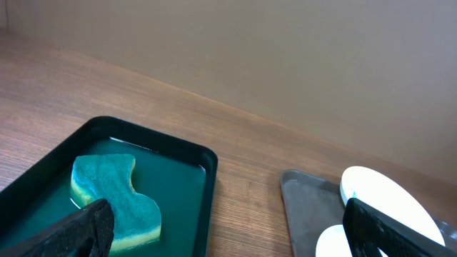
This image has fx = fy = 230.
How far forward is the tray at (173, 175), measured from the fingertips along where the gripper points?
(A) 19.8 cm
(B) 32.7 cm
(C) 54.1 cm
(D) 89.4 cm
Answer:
A
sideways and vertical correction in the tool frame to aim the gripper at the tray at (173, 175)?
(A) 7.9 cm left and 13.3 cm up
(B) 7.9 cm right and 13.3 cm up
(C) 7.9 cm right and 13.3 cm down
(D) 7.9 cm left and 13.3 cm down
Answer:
D
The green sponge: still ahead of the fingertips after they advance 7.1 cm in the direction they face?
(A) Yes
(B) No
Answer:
A
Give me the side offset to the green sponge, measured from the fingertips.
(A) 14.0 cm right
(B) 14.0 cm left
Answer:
B
